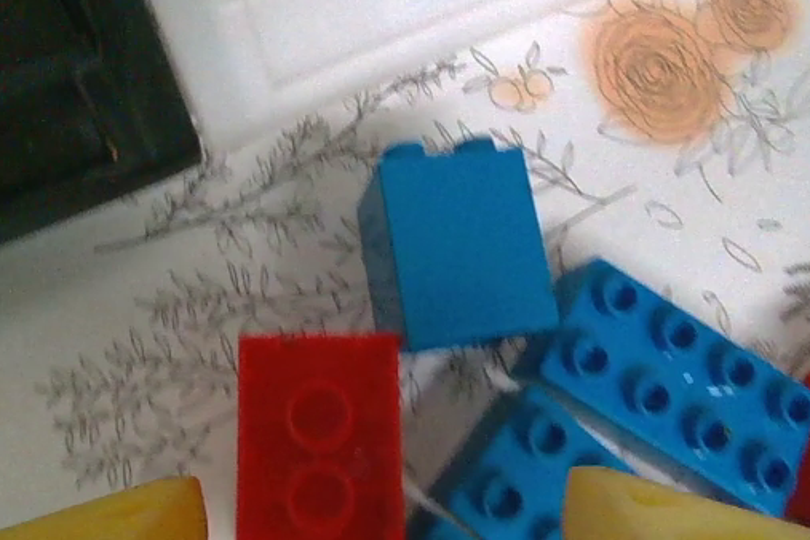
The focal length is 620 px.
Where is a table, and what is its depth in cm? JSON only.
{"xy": [751, 179], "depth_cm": 17.7}
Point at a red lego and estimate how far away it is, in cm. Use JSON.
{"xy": [320, 459], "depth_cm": 12.1}
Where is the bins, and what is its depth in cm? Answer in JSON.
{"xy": [384, 19], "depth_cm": 12.5}
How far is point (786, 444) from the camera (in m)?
0.140
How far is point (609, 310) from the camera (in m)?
0.136
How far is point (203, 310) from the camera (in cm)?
14.5
